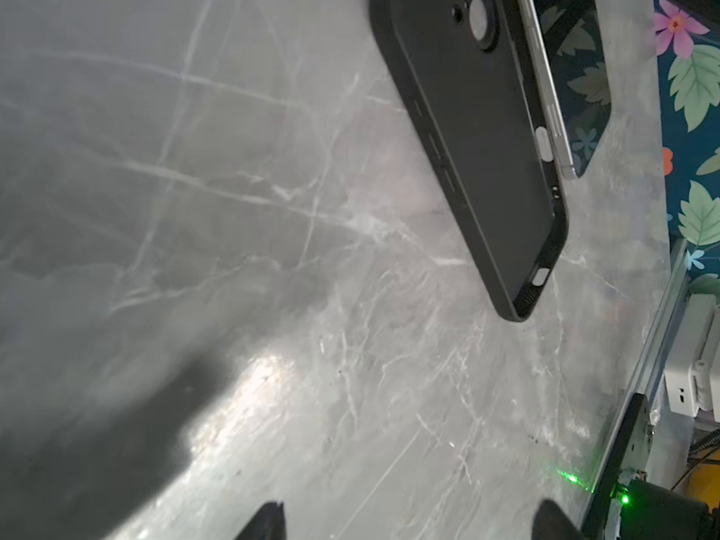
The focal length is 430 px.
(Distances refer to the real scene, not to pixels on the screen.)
### how far between the spot at 352,26 and the spot at 354,89
No need to be exact.
2 centimeters

### I'm trying to tell which is farther from the camera, the spot at 79,322 or the spot at 266,181.
The spot at 266,181

### I want to know how far the spot at 354,89 is from the camera. No need to be exact.
14 centimeters

